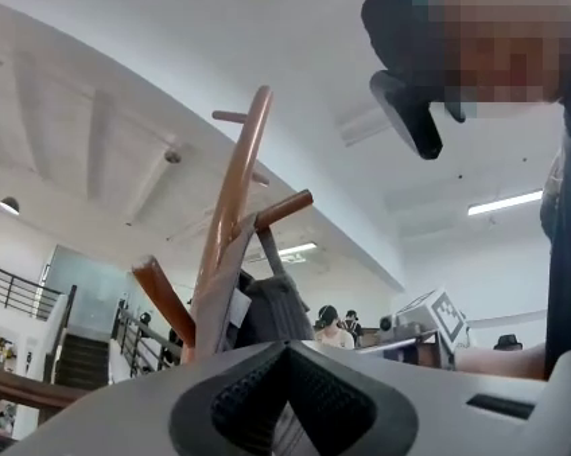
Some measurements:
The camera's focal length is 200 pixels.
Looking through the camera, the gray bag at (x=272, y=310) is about 0.2 m away.
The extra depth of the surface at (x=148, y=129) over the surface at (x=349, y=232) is 0.7 m.
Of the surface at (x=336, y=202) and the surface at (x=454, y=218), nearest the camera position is the surface at (x=336, y=202).
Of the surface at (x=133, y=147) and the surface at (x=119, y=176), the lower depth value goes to the surface at (x=133, y=147).
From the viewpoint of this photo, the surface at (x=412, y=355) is 0.2 m away.
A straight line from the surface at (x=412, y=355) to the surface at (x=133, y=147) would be 4.0 m long.
